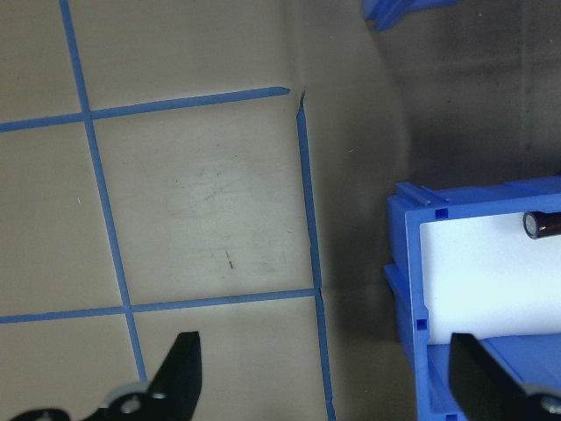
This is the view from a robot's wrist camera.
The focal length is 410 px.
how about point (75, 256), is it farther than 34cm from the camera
yes

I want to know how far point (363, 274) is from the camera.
48.3cm

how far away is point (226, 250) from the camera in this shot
48.5cm

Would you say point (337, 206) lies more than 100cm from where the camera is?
no

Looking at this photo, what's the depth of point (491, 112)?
43.5cm

